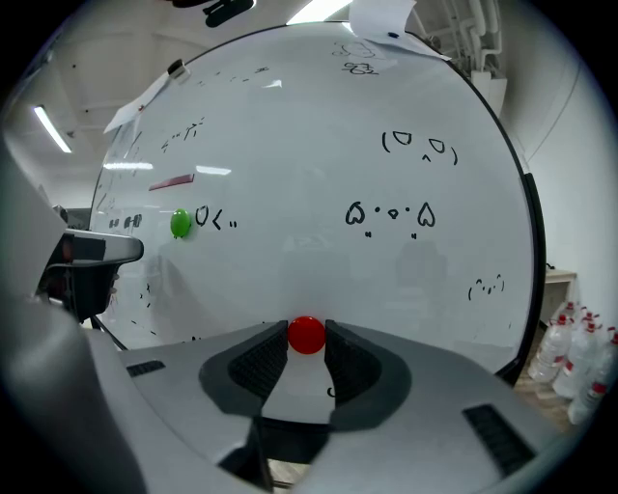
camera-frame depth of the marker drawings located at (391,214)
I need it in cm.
Depth: 10.6cm.

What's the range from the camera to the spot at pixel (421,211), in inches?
Estimated at 4.1in.

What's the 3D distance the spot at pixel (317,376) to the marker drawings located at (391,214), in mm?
approx 152mm

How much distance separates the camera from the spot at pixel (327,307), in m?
The spot at pixel (327,307) sits about 0.107m away.

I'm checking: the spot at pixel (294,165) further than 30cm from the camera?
No

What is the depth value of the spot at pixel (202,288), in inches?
4.7in.

